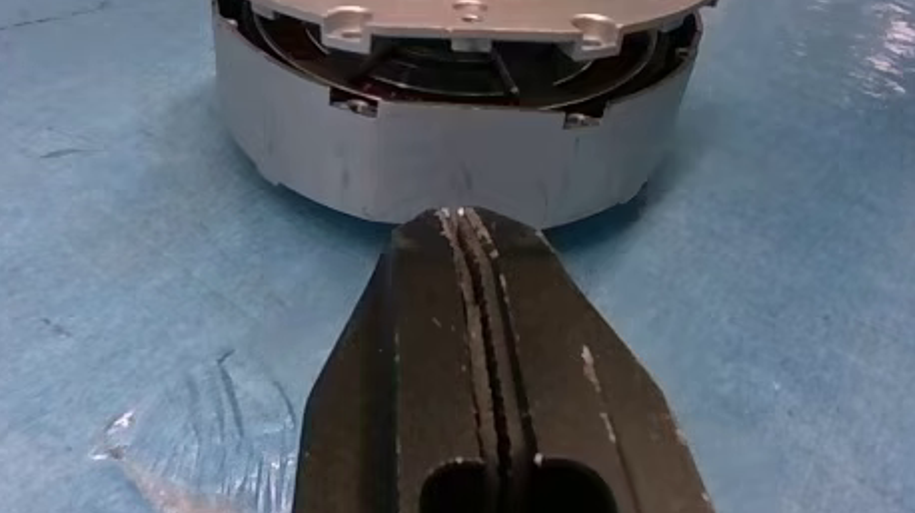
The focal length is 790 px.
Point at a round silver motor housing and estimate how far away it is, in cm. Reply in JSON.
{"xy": [442, 36], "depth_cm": 11.5}
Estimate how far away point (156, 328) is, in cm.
12.0
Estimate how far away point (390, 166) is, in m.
0.125
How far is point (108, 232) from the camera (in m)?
0.136
